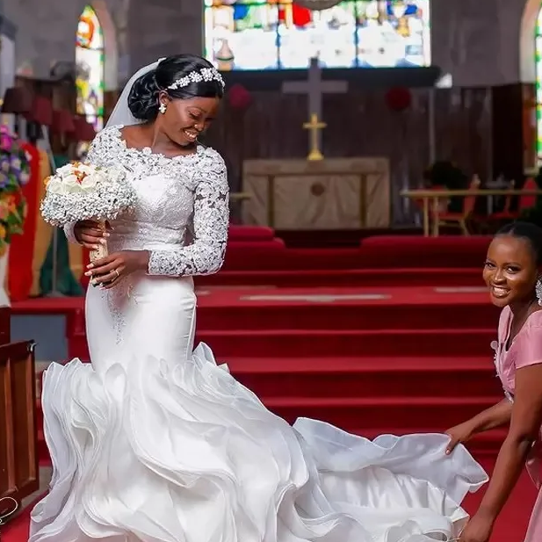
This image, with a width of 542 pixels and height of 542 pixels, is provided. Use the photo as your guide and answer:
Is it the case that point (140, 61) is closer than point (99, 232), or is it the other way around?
point (99, 232)

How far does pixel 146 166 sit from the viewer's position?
3.30 m

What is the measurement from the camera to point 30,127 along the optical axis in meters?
12.1

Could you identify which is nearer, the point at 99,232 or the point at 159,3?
the point at 99,232

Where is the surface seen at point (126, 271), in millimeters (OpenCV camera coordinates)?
(-433, 0, 3176)

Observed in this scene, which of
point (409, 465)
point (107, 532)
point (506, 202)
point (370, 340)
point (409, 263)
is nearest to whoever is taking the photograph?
point (107, 532)

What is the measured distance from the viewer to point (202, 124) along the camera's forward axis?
328 centimetres

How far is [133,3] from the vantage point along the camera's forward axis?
16.2m

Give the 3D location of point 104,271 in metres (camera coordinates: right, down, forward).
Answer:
(-0.49, 0.00, 3.11)

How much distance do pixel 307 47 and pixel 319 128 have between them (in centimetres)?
235

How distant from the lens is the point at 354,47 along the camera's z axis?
16.3 metres

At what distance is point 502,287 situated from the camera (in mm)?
3055

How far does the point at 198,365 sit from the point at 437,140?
42.5ft

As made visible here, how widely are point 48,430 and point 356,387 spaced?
304 cm

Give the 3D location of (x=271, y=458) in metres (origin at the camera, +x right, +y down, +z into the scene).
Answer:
(0.00, 0.54, 3.06)

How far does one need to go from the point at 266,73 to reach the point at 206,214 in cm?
1296

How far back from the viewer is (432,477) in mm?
3707

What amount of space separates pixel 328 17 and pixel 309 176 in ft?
10.9

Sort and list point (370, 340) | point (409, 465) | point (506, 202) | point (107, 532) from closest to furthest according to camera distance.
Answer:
1. point (107, 532)
2. point (409, 465)
3. point (370, 340)
4. point (506, 202)

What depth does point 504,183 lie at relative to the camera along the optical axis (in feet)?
50.1

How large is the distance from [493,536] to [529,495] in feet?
2.42

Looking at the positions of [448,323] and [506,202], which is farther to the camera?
[506,202]

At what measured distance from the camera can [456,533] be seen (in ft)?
11.4
